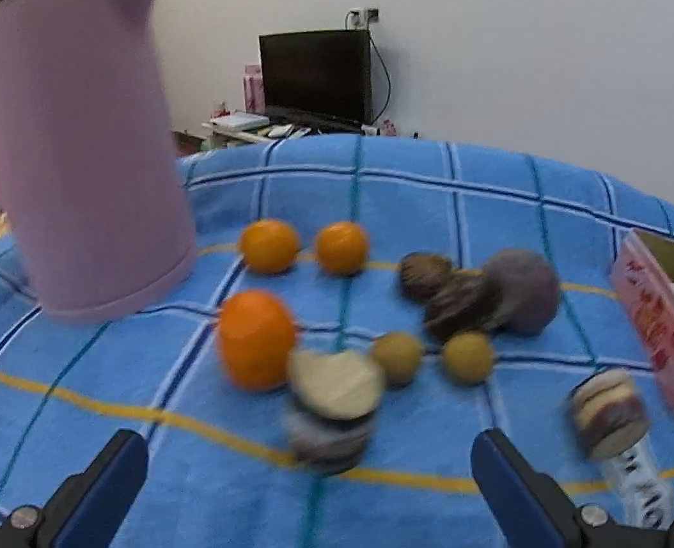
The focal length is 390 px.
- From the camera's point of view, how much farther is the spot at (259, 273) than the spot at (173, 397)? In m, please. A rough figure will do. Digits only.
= 0.09
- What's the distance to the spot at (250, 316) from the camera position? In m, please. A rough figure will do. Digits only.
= 0.16
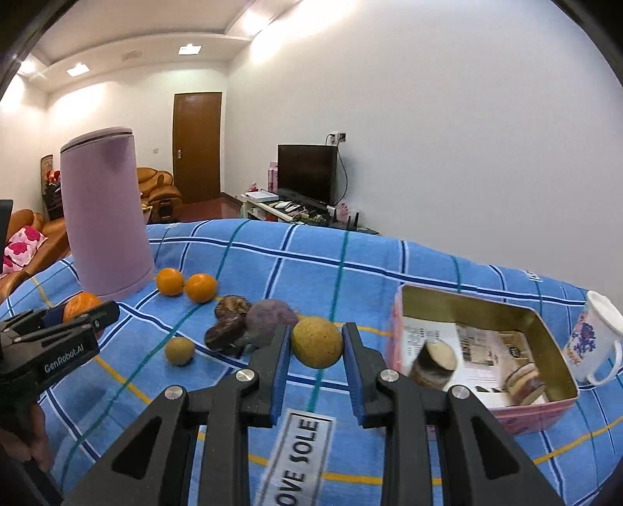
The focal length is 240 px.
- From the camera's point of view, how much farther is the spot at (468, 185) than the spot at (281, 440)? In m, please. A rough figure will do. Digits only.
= 0.85
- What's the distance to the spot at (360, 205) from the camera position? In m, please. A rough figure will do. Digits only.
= 1.62
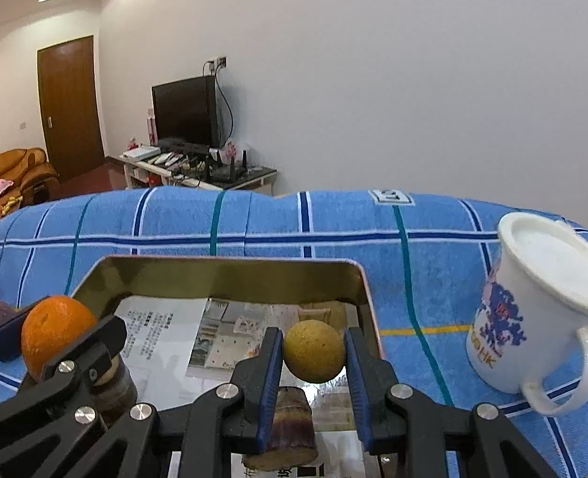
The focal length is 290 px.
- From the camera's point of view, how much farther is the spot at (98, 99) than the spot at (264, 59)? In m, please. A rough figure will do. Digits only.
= 1.79
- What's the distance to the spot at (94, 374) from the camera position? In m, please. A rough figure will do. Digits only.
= 0.08
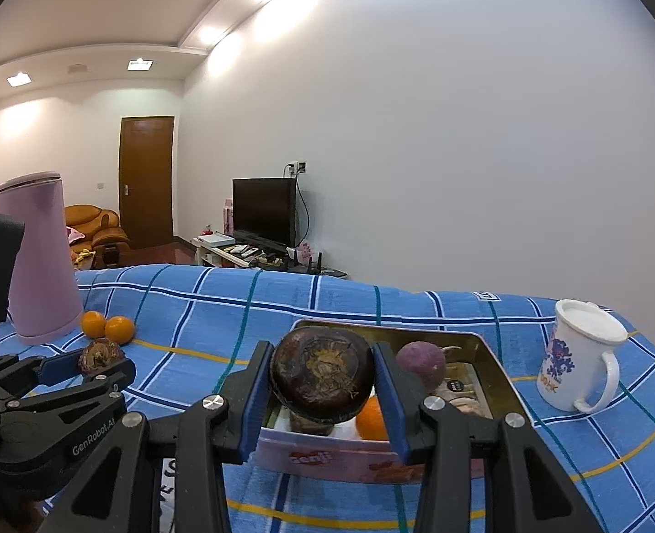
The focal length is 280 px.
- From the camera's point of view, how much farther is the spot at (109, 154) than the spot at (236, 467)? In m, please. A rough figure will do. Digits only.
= 2.78
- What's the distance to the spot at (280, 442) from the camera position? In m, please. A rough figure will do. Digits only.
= 0.14
